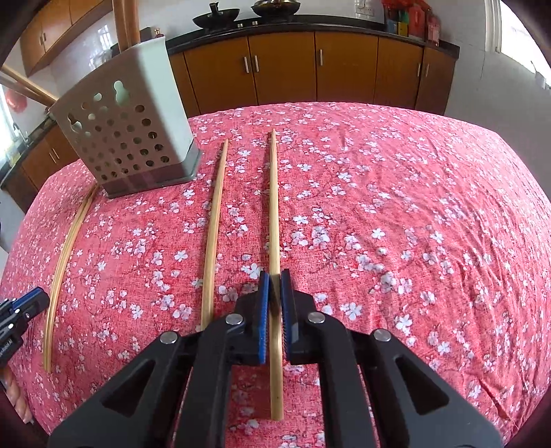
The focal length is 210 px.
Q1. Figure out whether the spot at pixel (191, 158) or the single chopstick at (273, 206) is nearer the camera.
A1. the single chopstick at (273, 206)

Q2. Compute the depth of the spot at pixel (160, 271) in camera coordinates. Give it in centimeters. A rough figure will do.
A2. 14cm

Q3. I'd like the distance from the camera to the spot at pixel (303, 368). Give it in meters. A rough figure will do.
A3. 0.09m

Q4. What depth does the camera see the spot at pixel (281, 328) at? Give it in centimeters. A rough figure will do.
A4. 11cm

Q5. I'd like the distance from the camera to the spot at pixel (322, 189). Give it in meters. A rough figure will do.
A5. 0.17m

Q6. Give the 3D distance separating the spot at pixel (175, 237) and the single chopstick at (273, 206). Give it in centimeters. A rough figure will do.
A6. 8cm

